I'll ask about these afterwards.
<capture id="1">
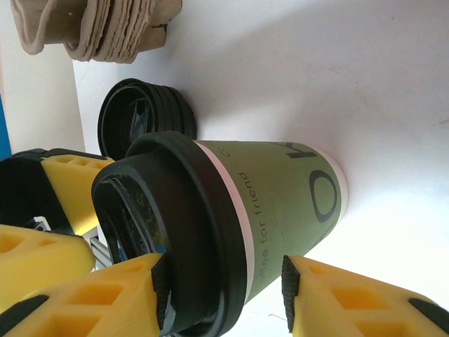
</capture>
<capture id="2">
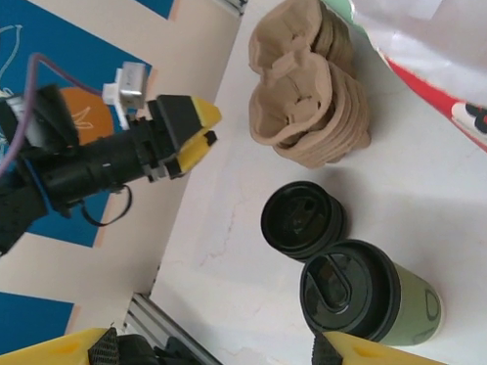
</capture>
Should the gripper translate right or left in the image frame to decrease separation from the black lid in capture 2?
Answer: right
